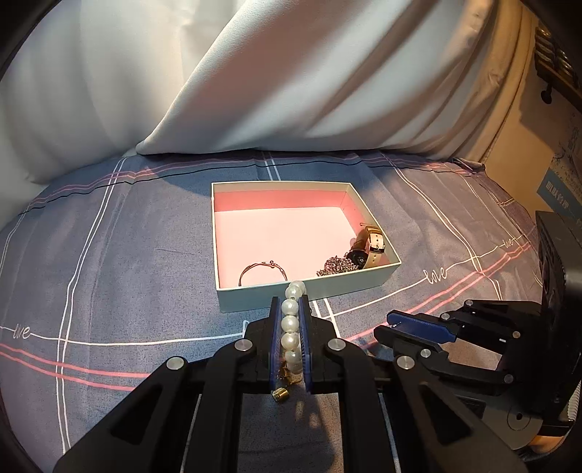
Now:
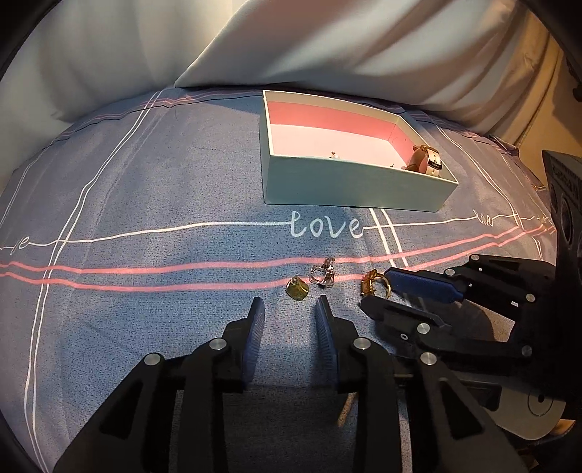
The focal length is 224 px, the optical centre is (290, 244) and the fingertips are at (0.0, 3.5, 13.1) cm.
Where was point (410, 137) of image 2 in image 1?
[359, 208]
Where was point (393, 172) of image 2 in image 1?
[329, 278]
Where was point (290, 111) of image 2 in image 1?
[239, 199]
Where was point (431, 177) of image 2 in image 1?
[369, 269]
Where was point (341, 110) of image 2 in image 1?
[289, 189]
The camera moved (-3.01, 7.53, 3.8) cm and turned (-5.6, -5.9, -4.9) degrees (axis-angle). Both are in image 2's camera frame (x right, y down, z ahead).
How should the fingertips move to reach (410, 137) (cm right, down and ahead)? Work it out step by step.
In image 1: (359, 208)
Lens distortion: too large to triangulate
Estimated depth ≈ 24.5 cm
Right of the camera ≈ 16.2 cm
Down from the camera ≈ -14.5 cm
Offset = (right, down, depth) − fingertips = (16.2, -14.5, 24.5) − (0.0, 3.5, 13.1) = (16.2, -18.0, 11.4) cm
If I closed now, would that point be between the fingertips? no
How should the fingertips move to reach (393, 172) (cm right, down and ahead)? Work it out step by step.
In image 1: (329, 278)
Lens distortion: too large to triangulate
Estimated depth ≈ 16.4 cm
Right of the camera ≈ 8.5 cm
Down from the camera ≈ -6.0 cm
Offset = (right, down, depth) − fingertips = (8.5, -6.0, 16.4) − (0.0, 3.5, 13.1) = (8.5, -9.5, 3.3) cm
If I closed now, would that point be between the fingertips? no
